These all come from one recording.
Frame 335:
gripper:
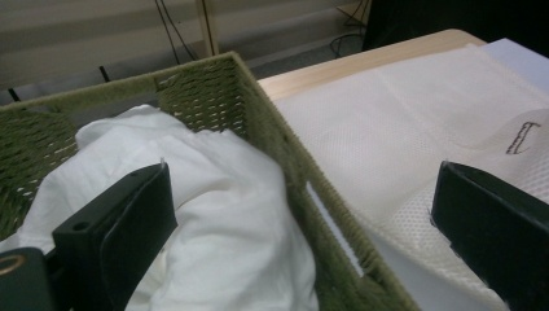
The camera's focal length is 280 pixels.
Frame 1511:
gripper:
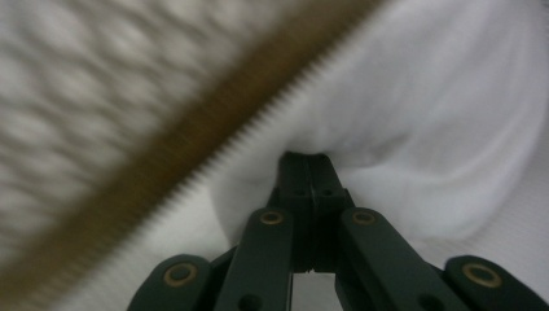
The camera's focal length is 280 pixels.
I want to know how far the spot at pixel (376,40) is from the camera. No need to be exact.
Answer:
12 cm
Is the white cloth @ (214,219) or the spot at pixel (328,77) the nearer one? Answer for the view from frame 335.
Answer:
the white cloth @ (214,219)
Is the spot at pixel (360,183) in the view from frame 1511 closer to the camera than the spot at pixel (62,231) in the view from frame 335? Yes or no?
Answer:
no
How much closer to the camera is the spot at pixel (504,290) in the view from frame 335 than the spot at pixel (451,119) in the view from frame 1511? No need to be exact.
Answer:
8 cm
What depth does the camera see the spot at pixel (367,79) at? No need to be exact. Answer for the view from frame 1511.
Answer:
13 cm
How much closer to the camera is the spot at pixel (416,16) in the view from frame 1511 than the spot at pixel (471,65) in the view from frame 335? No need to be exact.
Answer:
33 cm
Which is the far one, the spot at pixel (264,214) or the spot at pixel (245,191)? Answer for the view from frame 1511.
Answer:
the spot at pixel (245,191)
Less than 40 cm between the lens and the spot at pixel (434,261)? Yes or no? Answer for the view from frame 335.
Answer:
yes
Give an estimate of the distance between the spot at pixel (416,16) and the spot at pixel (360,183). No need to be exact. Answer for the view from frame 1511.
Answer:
8 cm
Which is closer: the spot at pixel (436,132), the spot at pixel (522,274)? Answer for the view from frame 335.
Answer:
the spot at pixel (522,274)
